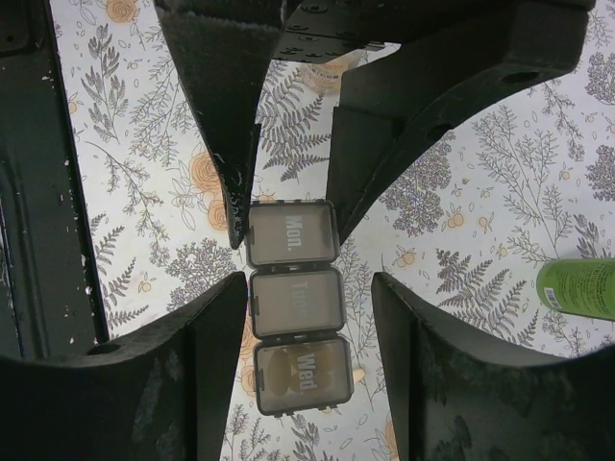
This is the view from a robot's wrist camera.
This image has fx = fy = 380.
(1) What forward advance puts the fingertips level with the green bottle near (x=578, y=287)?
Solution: 7.8 centimeters in the pointing direction.
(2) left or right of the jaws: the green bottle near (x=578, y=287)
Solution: Looks like right.
